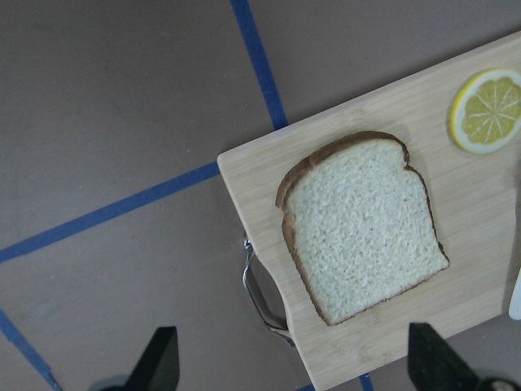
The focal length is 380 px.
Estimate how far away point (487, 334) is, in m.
0.374
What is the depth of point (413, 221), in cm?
26.9
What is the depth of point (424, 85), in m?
0.246
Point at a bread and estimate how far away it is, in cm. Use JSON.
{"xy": [359, 231], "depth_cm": 26.7}
